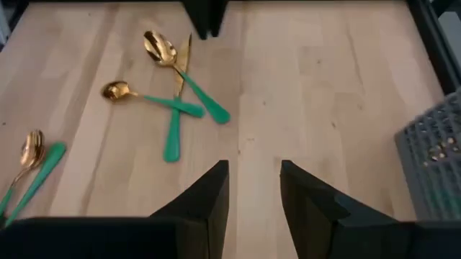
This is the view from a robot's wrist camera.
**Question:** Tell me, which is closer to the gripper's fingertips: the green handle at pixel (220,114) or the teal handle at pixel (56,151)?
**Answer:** the green handle

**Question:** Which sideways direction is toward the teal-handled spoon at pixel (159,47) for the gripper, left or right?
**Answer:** left

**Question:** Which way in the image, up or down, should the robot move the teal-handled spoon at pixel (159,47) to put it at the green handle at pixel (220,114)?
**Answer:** down

